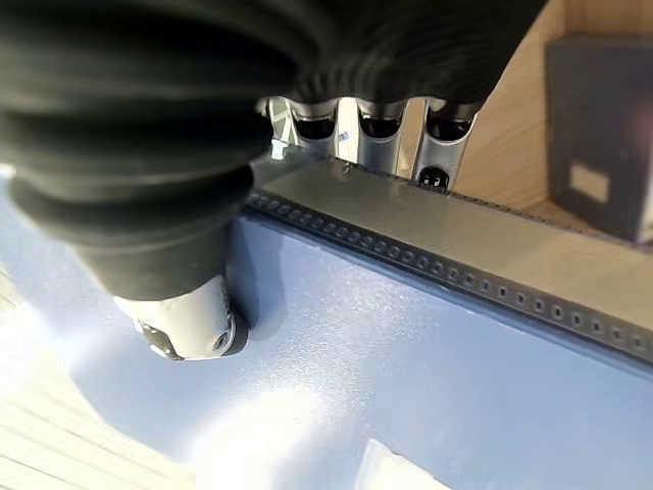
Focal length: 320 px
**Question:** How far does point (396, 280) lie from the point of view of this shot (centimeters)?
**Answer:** I'd estimate 8 centimeters.

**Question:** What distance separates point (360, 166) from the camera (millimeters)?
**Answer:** Estimated at 108 millimeters.

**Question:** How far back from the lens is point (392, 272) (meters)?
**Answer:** 0.08 meters.

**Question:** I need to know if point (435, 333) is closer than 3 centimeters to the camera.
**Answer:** no

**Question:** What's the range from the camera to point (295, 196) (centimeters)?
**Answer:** Roughly 9 centimeters.

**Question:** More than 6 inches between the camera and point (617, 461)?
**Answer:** no

